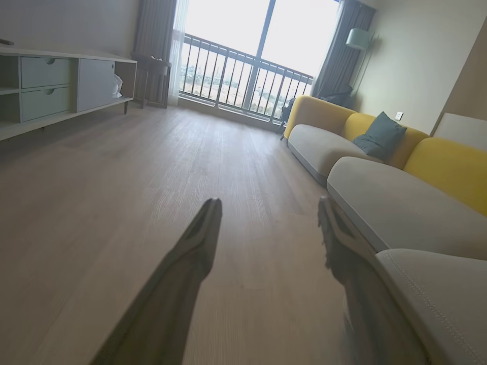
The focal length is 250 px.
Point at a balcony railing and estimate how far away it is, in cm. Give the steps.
Position in the image: (239, 81)
Edges: (232, 108), (250, 55)
Span in pixels = √((250 − 232)² + (108 − 55)²) = 56 px
Actual span ≈ 75.6 cm
Distance from the camera = focal length × actual span / span in pixels = 250 × 75.6 / 56 = 337.5 cm
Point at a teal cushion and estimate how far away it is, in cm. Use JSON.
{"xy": [378, 142], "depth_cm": 200.1}
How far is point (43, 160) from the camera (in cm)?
116.0
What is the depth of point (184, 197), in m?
1.234
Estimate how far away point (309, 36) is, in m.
3.370
